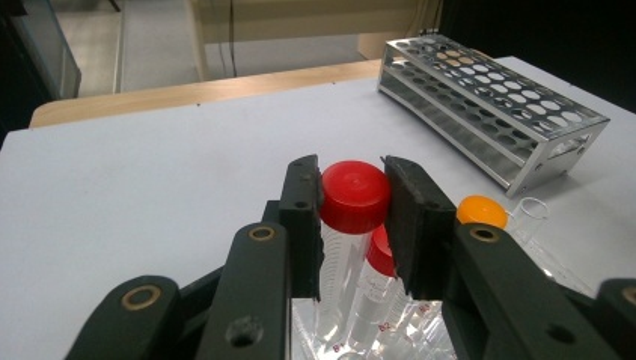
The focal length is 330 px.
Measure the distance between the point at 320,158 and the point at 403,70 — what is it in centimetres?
18.2

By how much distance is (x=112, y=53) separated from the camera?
7.205ft

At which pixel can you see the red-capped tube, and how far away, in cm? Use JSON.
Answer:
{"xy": [354, 196], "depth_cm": 9.6}

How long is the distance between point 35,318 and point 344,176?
240mm

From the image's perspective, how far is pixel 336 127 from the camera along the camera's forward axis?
409 millimetres

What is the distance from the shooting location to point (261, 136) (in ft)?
1.257

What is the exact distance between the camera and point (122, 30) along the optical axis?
8.286ft

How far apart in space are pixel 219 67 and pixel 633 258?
1.742 meters

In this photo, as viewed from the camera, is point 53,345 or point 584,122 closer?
point 53,345

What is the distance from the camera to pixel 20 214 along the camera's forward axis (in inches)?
10.78

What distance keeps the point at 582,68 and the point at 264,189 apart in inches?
48.32

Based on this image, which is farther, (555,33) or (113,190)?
(555,33)

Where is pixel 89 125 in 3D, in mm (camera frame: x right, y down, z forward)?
(-264, -63, 375)

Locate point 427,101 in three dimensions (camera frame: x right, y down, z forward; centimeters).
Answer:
(14.1, -10.1, 42.2)

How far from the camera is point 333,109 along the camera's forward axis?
441 millimetres

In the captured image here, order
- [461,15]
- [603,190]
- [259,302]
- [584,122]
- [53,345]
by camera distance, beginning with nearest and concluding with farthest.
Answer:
[259,302], [53,345], [584,122], [603,190], [461,15]

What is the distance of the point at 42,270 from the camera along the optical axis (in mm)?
238

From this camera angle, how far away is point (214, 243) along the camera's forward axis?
0.268 meters
